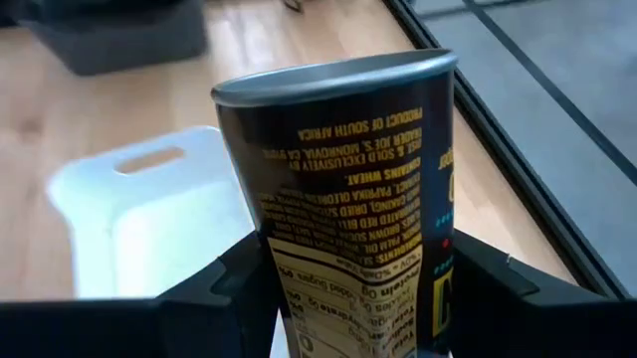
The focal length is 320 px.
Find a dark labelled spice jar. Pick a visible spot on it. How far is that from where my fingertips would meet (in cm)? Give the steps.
Where the fingertips would meet: at (348, 231), depth ≈ 10.9 cm
Dark labelled spice jar: at (348, 189), depth ≈ 5.4 cm
Forward = object depth - fingertip depth = 5.4 - 10.9 = -5.5 cm
Right of the fingertips ≈ -0.5 cm
Down from the fingertips ≈ -1.6 cm
Total distance = sqrt(forward^2 + right^2 + down^2) = sqrt((-5.5)^2 + (-0.5)^2 + (-1.6)^2) = 5.7 cm
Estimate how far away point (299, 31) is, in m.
0.476
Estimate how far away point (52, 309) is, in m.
0.035
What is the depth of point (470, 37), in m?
1.810
